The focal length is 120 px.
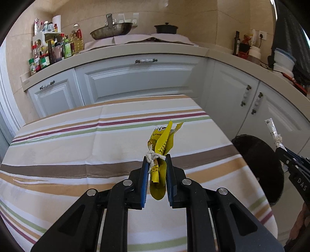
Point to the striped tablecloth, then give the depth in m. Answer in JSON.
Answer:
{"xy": [77, 147], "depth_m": 0.216}

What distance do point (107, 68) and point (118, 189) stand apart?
2.075 feet

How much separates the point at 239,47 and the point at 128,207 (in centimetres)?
111.8

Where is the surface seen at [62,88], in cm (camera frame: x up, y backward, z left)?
(23.7, -48.1, 53.6)

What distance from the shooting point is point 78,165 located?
0.183 metres

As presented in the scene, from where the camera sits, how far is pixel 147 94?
0.711m

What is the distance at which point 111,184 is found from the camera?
164 millimetres

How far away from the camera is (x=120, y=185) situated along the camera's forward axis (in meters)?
0.072

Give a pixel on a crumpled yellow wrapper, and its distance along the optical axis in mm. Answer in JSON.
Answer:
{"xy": [162, 143], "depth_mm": 119}

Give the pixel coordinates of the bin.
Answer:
[259, 163]

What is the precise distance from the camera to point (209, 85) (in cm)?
71.0

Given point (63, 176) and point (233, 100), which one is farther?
point (233, 100)

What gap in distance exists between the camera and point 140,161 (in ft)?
0.654

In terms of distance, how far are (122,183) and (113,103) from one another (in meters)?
0.322

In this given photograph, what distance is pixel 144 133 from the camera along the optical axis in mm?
252

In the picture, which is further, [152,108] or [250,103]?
[250,103]

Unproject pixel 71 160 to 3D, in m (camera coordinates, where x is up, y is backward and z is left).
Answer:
(-0.060, -0.190, 0.171)

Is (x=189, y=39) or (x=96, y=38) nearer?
(x=96, y=38)

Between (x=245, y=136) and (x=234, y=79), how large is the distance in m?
0.350

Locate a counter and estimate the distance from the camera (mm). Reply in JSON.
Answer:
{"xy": [135, 50], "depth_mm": 499}

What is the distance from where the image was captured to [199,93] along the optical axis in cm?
81.3
